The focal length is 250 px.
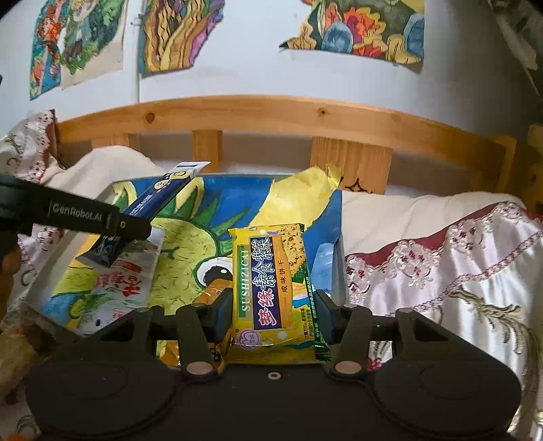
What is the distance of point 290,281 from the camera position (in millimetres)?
144

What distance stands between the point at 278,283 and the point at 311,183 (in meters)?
0.193

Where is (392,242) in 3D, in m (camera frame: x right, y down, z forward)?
(0.124, 0.009, 0.246)

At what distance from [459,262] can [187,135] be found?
1.364ft

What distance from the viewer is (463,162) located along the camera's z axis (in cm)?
29.8

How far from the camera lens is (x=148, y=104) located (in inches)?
14.01

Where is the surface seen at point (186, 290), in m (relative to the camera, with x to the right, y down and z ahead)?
(-0.087, 0.056, 0.238)

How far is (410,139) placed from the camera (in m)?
0.304

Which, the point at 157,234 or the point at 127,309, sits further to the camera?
the point at 157,234

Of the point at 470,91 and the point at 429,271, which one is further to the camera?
the point at 470,91

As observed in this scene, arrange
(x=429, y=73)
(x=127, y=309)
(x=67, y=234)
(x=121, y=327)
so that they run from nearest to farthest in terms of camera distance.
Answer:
(x=121, y=327), (x=127, y=309), (x=67, y=234), (x=429, y=73)

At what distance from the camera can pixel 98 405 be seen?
0.034m

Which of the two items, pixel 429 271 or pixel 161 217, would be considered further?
pixel 161 217

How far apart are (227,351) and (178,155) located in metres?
0.371

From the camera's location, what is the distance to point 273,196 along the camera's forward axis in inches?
12.78

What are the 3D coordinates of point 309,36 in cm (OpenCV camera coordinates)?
(5.6, -31.9, 31.5)

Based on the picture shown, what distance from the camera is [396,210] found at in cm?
28.1

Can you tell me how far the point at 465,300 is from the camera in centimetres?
15.8

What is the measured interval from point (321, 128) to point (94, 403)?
359 millimetres

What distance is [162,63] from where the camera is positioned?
1.217 ft

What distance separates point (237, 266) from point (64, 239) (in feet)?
0.975

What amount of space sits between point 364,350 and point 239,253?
0.356 feet

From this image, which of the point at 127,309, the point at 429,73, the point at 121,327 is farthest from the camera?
the point at 429,73
